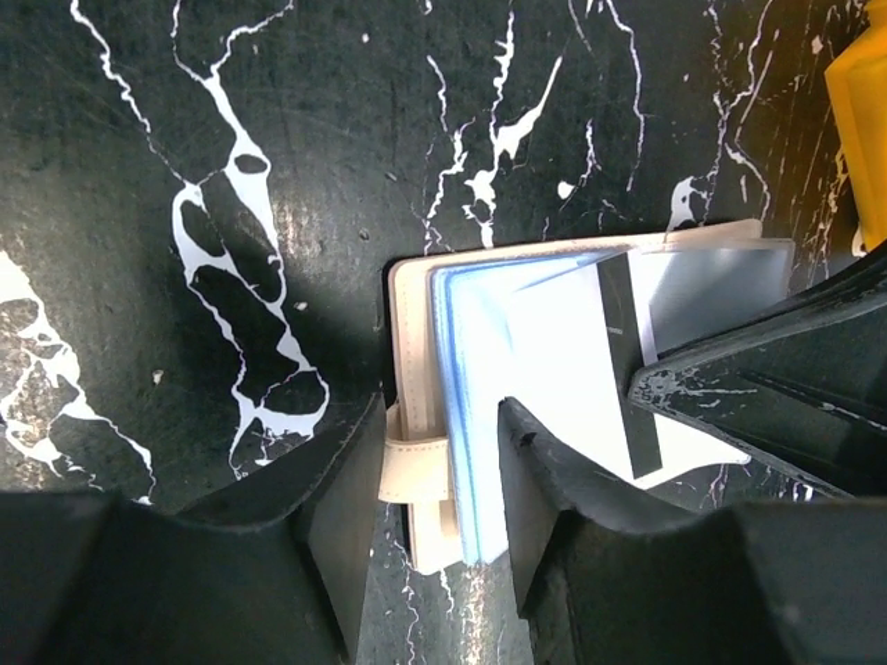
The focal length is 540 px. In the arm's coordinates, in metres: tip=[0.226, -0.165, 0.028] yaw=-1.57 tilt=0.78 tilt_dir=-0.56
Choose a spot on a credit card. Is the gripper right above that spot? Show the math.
Credit card: pixel (561, 395)
Where the gripper would land: (414, 390)
Offset right in the picture ~ 0.049 m
Offset up in the picture ~ -0.006 m
Picture right, in the arm's axes = (cos(yaw), sin(yaw)) = (cos(-1.57), sin(-1.57)) = (0.001, -1.000)
Picture up, in the arm's axes = (-sin(yaw), cos(yaw)) = (1.000, 0.001)
Move = offset right * picture right + offset up * picture up = 0.049 * (0.001, -1.000) + (-0.006) * (1.000, 0.001) = (-0.006, -0.049) m
Goal = tip + move = (0.226, -0.165) + (-0.006, -0.049) = (0.220, -0.214) m
Distance to move = sqrt((-0.006)**2 + (-0.049)**2) = 0.049 m
Lined up (within 0.02 m)? 0.049 >= 0.02, so no
